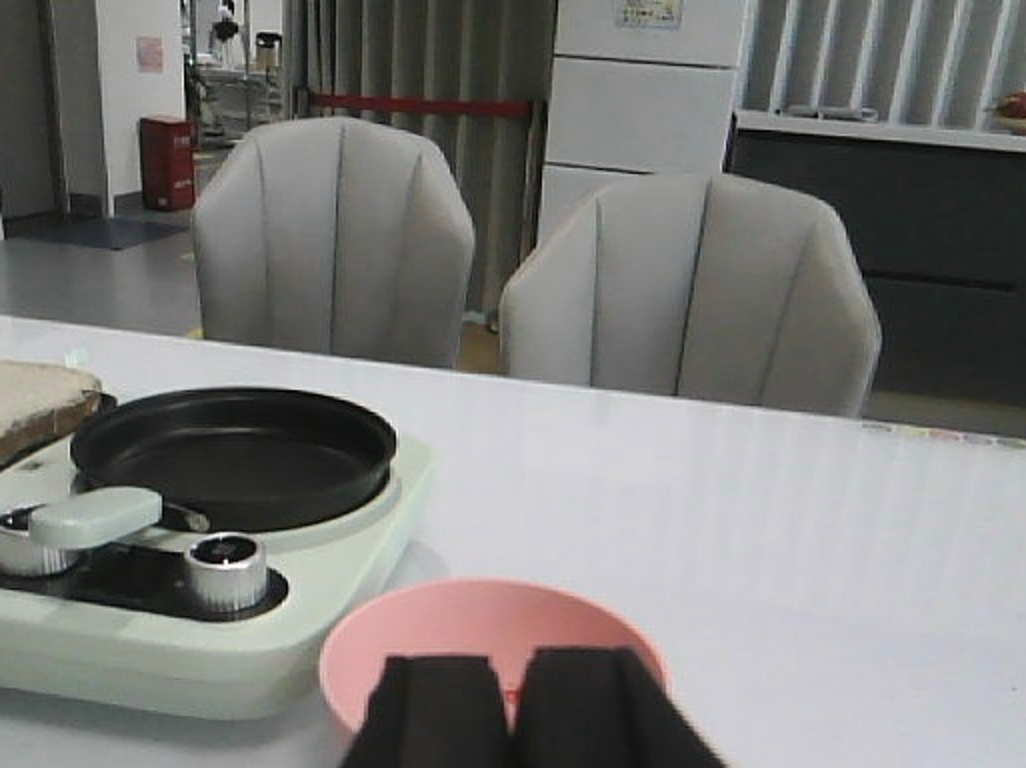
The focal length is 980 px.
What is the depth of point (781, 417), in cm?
86.9
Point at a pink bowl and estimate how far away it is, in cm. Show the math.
Location: (501, 621)
Endpoints: (321, 661), (643, 636)
Apparent size = √((643 − 321)² + (661 − 636)²) = 323 px
Physical size ≈ 12.8 cm
Depth = focal length × physical size ÷ apparent size = 980 × 12.8 ÷ 323 = 38.8 cm
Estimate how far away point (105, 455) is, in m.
0.514
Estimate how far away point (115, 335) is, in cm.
95.6
